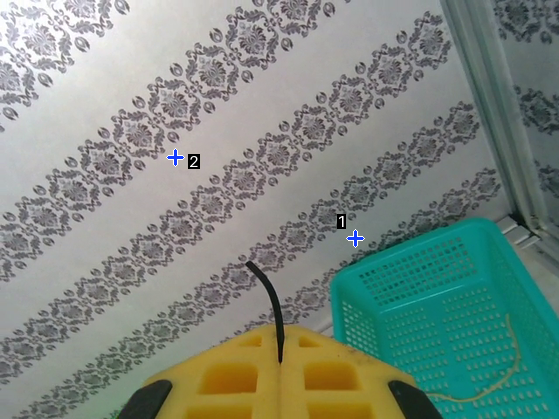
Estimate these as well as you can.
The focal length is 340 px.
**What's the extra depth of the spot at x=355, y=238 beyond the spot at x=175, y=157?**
Just about 5.0 in.

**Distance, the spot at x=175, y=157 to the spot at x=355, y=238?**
Approximately 12.4 in.

